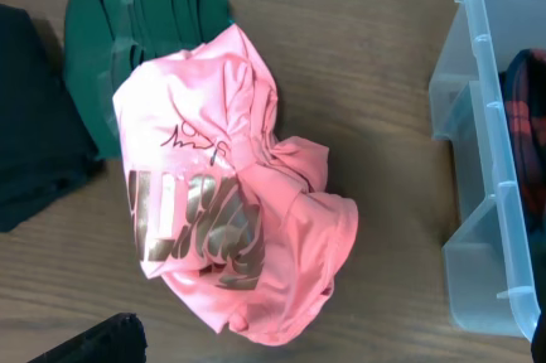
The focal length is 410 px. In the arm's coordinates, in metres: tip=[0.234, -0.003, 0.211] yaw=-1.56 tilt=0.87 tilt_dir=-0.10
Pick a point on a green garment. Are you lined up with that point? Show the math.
Green garment: at (133, 22)
Going straight down, the gripper lands at: (286, 352)
Error right in the image ≈ -0.145 m
Error up in the image ≈ 0.256 m
Image right, in the arm's axes = (cos(yaw), sin(yaw)) = (cos(-1.56), sin(-1.56)) = (0.011, -1.000)
Image up, in the arm's axes = (-sin(yaw), cos(yaw)) = (1.000, 0.011)
Move = error right × image right + error up × image up = -0.145 × (0.011, -1.000) + 0.256 × (1.000, 0.011) = (0.254, 0.148) m
New position = tip + move = (0.234, -0.003) + (0.254, 0.148) = (0.488, 0.145) m
Length of the move = √(0.254² + 0.148²) = 0.294 m
Lined up (within 0.02 m)? 0.294 ≥ 0.02, so no
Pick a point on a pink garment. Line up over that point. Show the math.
Pink garment: at (245, 232)
Going straight down, the gripper lands at: (286, 352)
Error right in the image ≈ -0.033 m
Error up in the image ≈ 0.069 m
Image right, in the arm's axes = (cos(yaw), sin(yaw)) = (cos(-1.56), sin(-1.56)) = (0.011, -1.000)
Image up, in the arm's axes = (-sin(yaw), cos(yaw)) = (1.000, 0.011)
Move = error right × image right + error up × image up = -0.033 × (0.011, -1.000) + 0.069 × (1.000, 0.011) = (0.069, 0.034) m
New position = tip + move = (0.234, -0.003) + (0.069, 0.034) = (0.303, 0.031) m
Length of the move = √(0.069² + 0.034²) = 0.077 m
Lined up before the move (within 0.02 m)? 0.077 ≥ 0.02, so no
